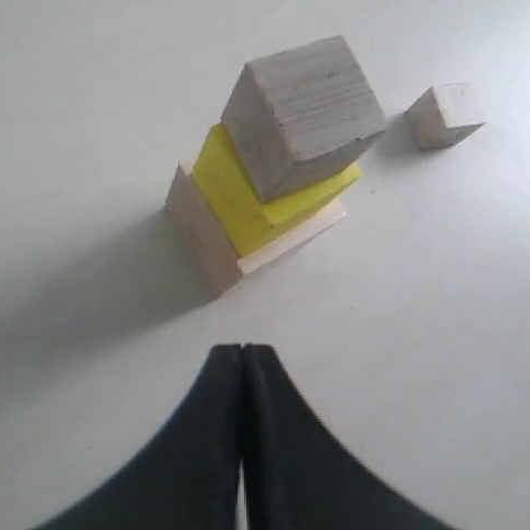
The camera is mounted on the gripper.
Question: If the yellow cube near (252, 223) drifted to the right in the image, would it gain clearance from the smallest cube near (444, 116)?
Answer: no

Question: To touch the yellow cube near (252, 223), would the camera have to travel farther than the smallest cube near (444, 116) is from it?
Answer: no

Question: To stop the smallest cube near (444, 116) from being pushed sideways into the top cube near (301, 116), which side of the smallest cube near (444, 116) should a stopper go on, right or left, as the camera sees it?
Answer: left

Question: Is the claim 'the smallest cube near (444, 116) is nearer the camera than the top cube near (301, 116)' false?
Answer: yes

